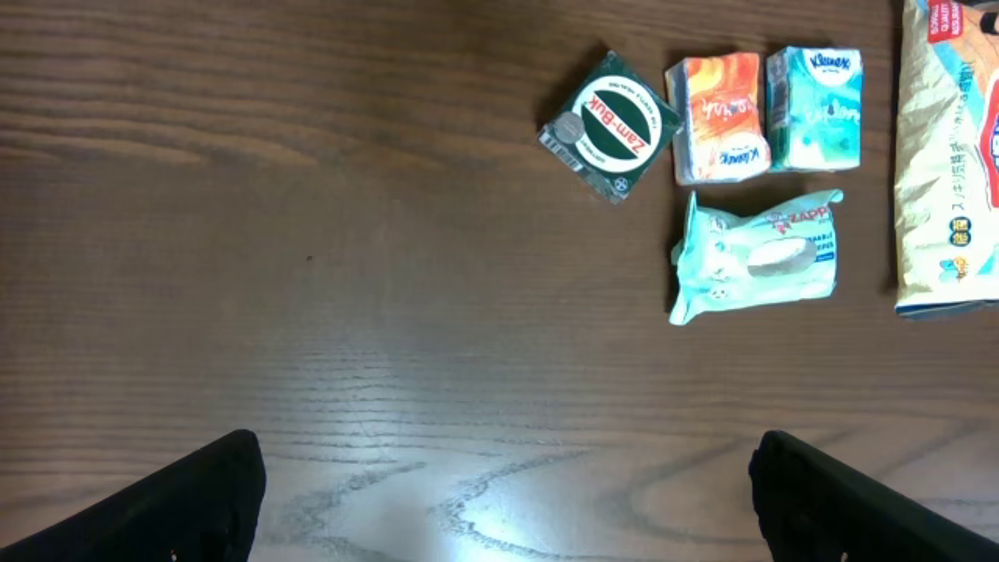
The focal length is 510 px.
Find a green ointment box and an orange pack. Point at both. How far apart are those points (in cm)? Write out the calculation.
Green ointment box: pixel (612, 130), depth ≈ 29.5 cm
Orange pack: pixel (712, 85), depth ≈ 29.7 cm
Difference in the image plane ≈ 6.6 cm
Depth difference = 29.7 − 29.5 = 0.2 cm
Distance = √(difference in the image plane² + depth difference²) = √(6.6² + 0.2²) = 6.6 cm
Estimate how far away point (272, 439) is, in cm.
30.0
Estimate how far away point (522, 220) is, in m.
0.315
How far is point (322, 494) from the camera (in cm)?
30.6
